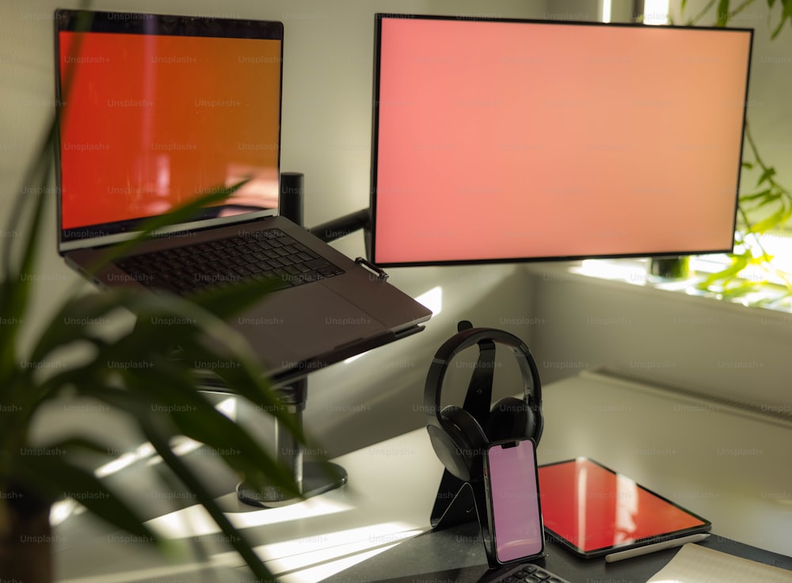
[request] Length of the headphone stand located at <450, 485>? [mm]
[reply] 228 mm
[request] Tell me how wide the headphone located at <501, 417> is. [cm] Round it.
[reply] 18 cm
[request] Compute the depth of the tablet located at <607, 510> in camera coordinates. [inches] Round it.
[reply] 60 in
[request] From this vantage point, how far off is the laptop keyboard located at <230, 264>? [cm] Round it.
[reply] 138 cm
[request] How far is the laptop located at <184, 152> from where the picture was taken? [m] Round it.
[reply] 1.45 m
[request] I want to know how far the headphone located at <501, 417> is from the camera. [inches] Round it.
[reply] 59 in
